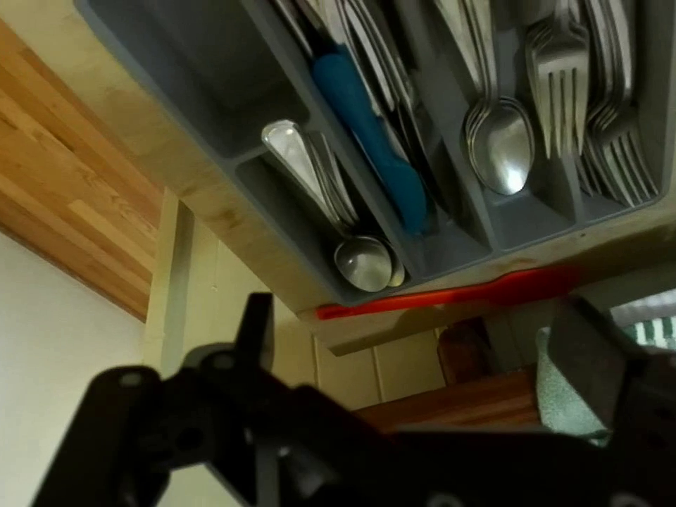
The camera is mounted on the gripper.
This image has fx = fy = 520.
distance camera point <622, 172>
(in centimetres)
It's about 36.9 cm away.
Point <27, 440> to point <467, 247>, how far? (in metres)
Roughly 1.597 m.
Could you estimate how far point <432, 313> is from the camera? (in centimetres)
The depth is 54.7 cm.
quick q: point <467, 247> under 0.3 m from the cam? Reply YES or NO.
NO
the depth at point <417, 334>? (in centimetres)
Estimated at 61.0 cm.
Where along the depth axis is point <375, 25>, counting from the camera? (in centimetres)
Its depth is about 27.1 cm.
